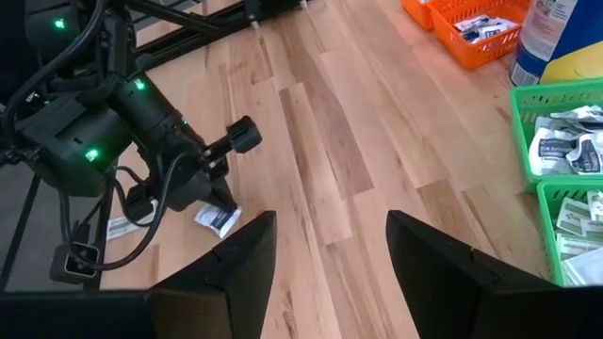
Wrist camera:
Measured from the fingertips, the white packet at (553,142) is 30.3 centimetres away.
